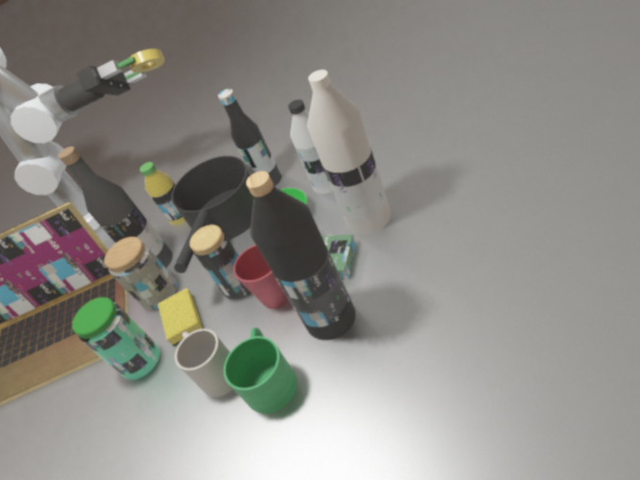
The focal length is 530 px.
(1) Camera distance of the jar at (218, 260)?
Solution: 89.3 centimetres
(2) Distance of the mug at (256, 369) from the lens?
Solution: 84.7 centimetres
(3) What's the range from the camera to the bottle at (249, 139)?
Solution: 107.8 centimetres
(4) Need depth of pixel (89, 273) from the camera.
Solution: 109.8 centimetres
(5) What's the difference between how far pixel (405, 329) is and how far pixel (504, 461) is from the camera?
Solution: 17.1 centimetres
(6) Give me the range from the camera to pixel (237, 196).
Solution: 104.6 centimetres
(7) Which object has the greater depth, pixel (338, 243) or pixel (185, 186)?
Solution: Pixel (185, 186)
